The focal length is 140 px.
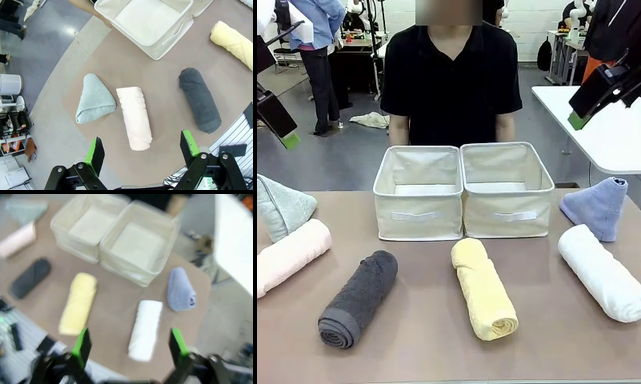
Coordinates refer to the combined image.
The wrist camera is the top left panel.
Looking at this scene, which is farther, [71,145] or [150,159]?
[71,145]

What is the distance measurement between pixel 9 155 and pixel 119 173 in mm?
2977

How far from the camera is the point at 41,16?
7.061 feet

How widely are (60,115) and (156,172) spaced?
169.4cm

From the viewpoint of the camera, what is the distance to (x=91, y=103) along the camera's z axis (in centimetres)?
43.5

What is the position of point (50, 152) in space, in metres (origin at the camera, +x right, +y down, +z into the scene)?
(-1.215, 0.906, 1.980)

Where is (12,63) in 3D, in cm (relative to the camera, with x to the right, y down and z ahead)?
(-270.3, -78.2, 258.4)

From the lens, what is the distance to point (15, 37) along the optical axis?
2609mm

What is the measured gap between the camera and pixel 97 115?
452mm

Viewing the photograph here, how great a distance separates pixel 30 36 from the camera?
226.1 cm

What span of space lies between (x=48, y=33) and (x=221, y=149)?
2638 millimetres

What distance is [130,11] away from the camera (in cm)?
52.3

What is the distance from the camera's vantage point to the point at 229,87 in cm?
40.0

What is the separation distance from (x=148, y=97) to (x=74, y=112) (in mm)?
355

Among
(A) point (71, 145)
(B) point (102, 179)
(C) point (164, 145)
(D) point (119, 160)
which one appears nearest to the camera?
(C) point (164, 145)

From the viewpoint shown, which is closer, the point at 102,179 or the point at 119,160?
the point at 119,160

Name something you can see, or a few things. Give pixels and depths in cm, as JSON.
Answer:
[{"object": "table", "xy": [158, 77], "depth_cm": 49.7}, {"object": "pink roll", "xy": [135, 118], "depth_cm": 45.9}, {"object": "grey roll", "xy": [199, 98], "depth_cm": 38.3}, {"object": "yellow roll", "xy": [233, 39], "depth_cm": 32.5}, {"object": "mint cone", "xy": [94, 98], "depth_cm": 46.1}]

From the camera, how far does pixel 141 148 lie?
454 mm
